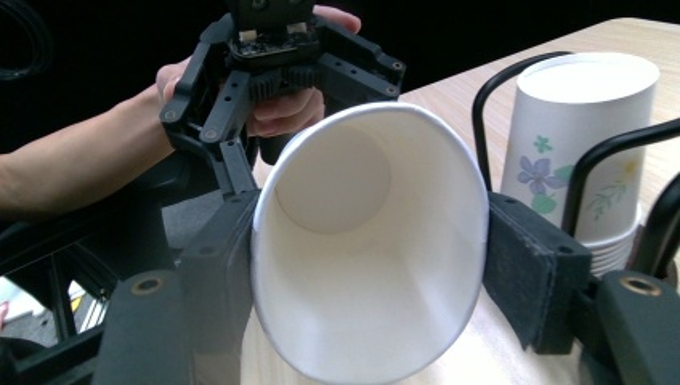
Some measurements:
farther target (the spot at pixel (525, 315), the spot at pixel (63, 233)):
the spot at pixel (63, 233)
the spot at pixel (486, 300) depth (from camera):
0.230 meters
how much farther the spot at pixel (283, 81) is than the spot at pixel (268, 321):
0.116 meters
